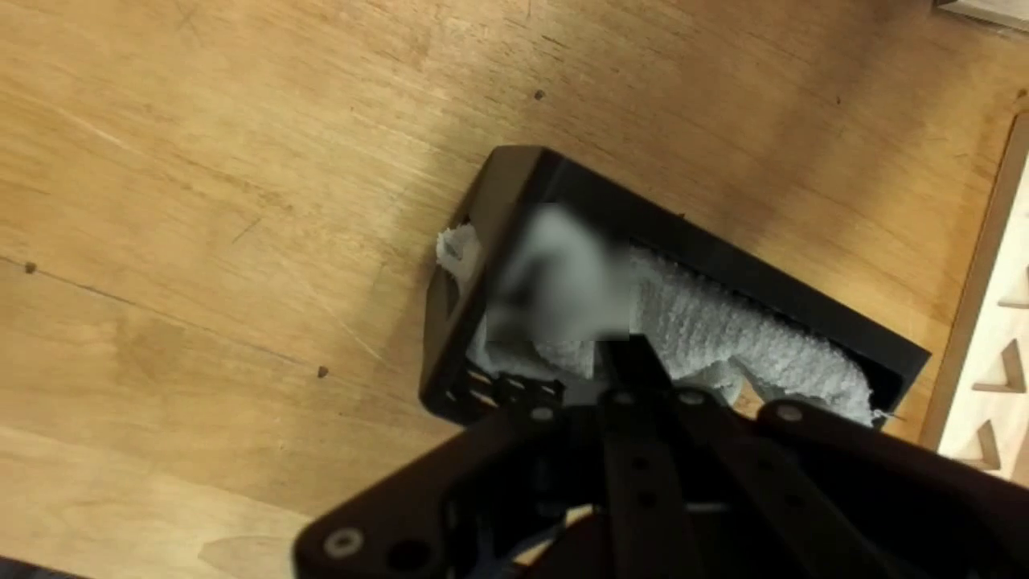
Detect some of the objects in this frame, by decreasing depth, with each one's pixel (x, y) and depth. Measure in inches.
wooden board: [977, 416], 13.2 in
wooden board: [219, 221], 10.6 in

